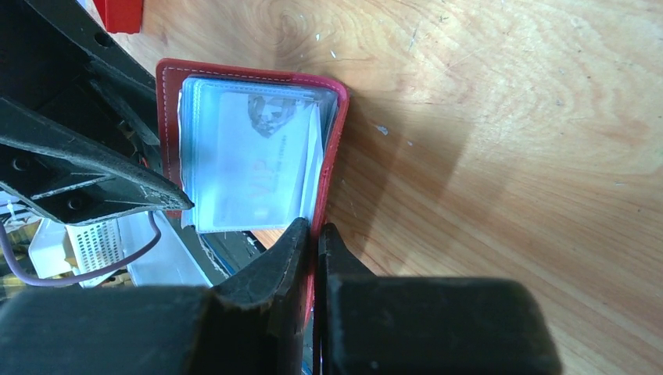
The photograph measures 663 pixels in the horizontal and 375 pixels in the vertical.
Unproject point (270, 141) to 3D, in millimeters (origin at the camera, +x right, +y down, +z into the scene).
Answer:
(-26, -19, 148)

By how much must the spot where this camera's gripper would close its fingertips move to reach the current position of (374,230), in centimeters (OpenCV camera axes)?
(3.0, 0.5, 2.5)

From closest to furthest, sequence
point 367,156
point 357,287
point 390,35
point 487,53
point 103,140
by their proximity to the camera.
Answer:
1. point 357,287
2. point 487,53
3. point 390,35
4. point 367,156
5. point 103,140

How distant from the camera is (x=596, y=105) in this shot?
9.5cm

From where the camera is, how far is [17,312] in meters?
0.03

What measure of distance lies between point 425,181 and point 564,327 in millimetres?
72

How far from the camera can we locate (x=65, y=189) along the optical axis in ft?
0.53

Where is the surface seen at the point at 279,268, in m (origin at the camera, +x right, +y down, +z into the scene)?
(-0.013, 0.022, 0.090)

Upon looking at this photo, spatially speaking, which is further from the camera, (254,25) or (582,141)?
(254,25)

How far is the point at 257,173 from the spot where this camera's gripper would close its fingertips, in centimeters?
3.6

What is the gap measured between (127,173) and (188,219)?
0.04 metres

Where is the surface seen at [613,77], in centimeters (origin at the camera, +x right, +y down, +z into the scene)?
(7.8, -3.0, 9.1)

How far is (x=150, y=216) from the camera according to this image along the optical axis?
1.640ft

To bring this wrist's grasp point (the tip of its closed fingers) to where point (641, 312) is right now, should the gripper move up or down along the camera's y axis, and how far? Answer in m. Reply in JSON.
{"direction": "down", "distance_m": 0.020}

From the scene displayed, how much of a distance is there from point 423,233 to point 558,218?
55 millimetres

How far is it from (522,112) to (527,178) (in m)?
0.02

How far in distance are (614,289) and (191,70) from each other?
17.1 centimetres

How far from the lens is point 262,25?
202 mm

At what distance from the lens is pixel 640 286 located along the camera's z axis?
0.10 metres

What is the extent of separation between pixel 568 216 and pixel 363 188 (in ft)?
0.29

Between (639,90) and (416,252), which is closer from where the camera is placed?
(639,90)

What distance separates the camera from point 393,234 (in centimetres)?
16.5

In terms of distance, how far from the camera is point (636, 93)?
89 millimetres

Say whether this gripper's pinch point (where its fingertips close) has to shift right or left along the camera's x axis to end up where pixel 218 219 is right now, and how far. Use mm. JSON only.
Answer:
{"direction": "left", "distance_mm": 48}

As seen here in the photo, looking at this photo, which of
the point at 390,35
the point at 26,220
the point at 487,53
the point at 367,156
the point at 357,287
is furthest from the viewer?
the point at 26,220

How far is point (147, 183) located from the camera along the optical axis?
5.79 inches

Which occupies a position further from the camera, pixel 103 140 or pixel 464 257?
pixel 103 140
